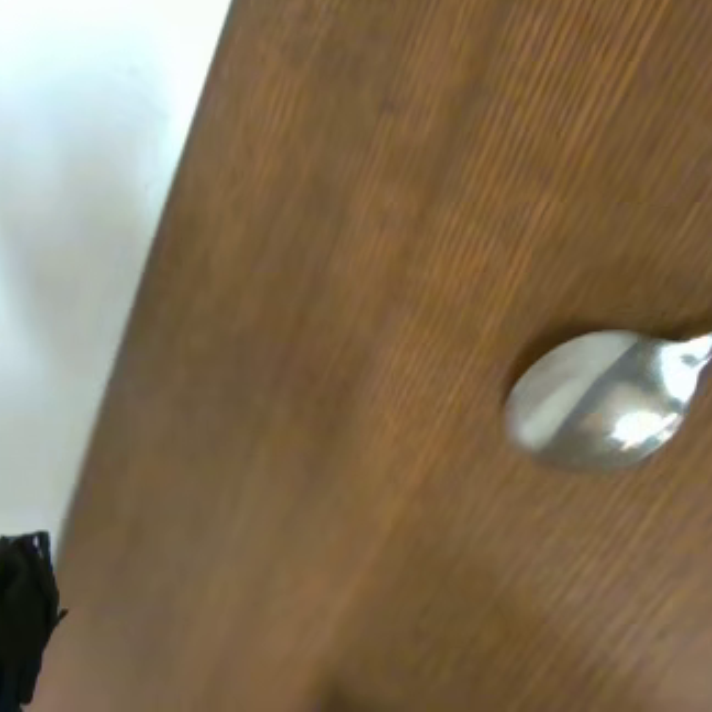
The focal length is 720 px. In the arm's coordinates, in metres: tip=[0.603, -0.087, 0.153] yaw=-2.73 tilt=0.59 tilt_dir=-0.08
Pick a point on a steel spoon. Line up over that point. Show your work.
Steel spoon: pixel (603, 394)
Going straight down, the gripper lands at: (627, 361)
Error right in the image ≈ -0.007 m
Error up in the image ≈ -0.012 m
Image right, in the arm's axes = (cos(yaw), sin(yaw)) = (cos(-2.73), sin(-2.73)) = (-0.916, -0.400)
Image up, in the arm's axes = (-sin(yaw), cos(yaw)) = (0.400, -0.916)
Move = error right × image right + error up × image up = -0.007 × (-0.916, -0.400) + (-0.012) × (0.400, -0.916) = (0.002, 0.014) m
Target = tip + move = (0.603, -0.087) + (0.002, 0.014) = (0.605, -0.073) m
Length of the move = √(0.002² + 0.014²) = 0.014 m
Already lined up (within 0.02 m)? 0.014 < 0.02, so yes
